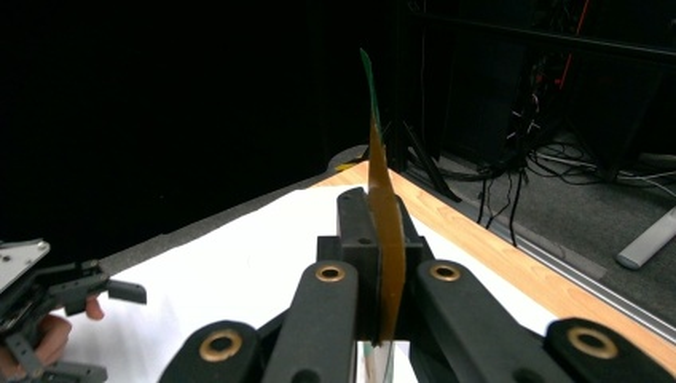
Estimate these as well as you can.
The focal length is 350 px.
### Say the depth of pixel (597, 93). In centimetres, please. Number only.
164.5

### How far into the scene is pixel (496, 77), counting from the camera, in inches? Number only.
58.8

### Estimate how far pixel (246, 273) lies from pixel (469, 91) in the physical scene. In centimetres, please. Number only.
147.7

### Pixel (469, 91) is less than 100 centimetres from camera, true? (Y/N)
N.

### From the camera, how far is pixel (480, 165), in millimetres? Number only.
1763

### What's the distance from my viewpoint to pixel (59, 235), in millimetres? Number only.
1121

